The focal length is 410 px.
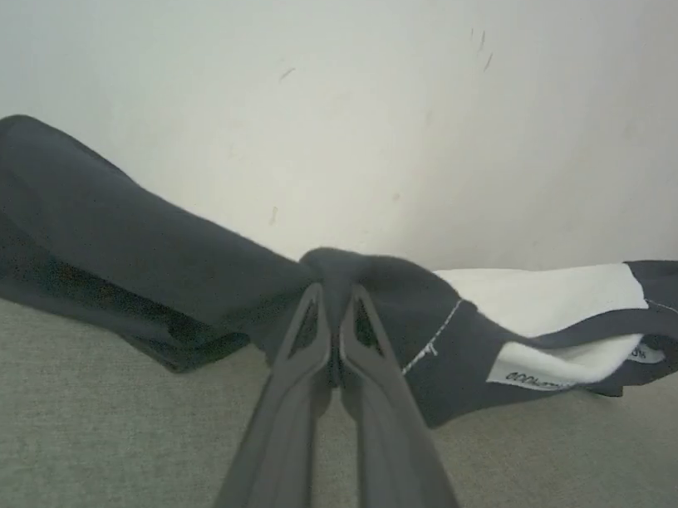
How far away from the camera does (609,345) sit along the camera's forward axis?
0.179m

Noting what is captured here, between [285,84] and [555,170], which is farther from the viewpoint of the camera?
[555,170]

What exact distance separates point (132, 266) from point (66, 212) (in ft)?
0.106

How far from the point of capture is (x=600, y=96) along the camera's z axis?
0.456 meters

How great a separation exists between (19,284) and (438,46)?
35.2 centimetres

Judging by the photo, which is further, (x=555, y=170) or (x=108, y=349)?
(x=555, y=170)

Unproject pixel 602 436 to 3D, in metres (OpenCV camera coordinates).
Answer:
(0.184, 0.128, 0.282)

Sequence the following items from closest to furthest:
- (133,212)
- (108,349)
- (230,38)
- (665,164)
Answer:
(133,212)
(108,349)
(230,38)
(665,164)

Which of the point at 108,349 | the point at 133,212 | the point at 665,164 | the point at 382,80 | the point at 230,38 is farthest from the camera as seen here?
the point at 665,164

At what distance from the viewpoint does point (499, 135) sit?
440 mm

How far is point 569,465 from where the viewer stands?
9.66 inches

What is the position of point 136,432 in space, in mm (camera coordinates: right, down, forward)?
(-84, 74, 174)

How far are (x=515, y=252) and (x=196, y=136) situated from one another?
0.456 m

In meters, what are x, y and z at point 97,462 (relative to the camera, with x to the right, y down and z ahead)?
(-0.092, 0.080, 0.160)

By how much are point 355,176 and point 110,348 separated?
271 mm

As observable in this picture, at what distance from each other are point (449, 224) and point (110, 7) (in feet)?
1.294

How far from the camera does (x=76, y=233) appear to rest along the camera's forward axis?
0.516 ft

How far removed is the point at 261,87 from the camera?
12.79 inches

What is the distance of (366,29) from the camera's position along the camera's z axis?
1.063ft

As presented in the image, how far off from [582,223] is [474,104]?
316 millimetres

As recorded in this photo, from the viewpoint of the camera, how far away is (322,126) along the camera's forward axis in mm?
363

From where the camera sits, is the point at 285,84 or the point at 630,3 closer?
the point at 285,84

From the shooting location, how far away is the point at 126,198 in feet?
0.480
